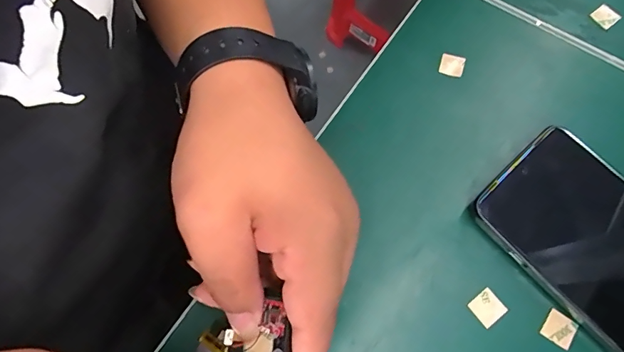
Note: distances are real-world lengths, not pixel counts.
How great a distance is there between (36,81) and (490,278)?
238 mm

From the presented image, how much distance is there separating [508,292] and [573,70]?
15.1 cm

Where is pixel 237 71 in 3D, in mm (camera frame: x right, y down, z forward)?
(-35, -49, 203)

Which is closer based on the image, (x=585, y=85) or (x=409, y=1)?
(x=585, y=85)

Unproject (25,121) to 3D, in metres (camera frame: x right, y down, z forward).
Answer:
(-0.118, -0.023, 0.183)

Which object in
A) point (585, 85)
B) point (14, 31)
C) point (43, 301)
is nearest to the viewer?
point (14, 31)

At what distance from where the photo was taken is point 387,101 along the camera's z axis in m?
0.284

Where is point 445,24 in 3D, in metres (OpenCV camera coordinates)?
(0.094, -0.106, 0.293)

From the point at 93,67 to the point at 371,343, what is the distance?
192 millimetres

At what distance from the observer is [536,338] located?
0.228m

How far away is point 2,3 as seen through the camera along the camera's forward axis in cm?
15.8

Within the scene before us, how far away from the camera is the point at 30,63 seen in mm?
175

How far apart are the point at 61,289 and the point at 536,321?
0.795ft

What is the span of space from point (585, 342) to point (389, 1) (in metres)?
1.117

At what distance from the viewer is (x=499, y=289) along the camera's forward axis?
236mm

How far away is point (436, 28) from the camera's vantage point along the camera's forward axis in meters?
0.293

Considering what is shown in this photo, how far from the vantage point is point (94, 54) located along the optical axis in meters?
0.197

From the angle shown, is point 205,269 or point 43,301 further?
point 43,301

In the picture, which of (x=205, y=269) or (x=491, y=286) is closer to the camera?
(x=205, y=269)

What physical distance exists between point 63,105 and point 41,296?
0.091 m

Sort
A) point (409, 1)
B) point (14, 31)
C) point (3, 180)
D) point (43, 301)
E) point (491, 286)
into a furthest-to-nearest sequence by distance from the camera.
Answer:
point (409, 1) > point (491, 286) > point (43, 301) > point (3, 180) > point (14, 31)

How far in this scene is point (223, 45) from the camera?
0.208 meters

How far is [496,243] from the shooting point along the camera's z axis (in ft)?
0.801
